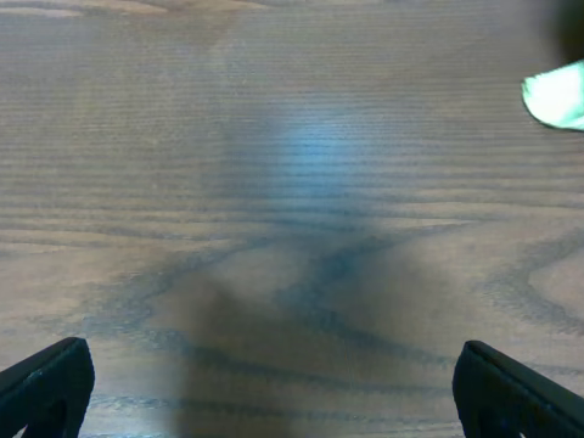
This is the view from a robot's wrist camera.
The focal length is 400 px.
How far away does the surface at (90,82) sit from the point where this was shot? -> 25.1 cm
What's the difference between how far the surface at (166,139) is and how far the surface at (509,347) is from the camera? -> 3.9 cm
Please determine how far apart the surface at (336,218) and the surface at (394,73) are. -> 11.6 cm
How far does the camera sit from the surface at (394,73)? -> 26.7 cm
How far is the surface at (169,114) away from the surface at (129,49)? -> 6.6 cm
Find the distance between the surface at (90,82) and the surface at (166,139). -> 7.2 cm
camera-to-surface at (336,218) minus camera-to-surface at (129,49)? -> -4.4 cm
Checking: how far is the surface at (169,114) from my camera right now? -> 24.3 cm
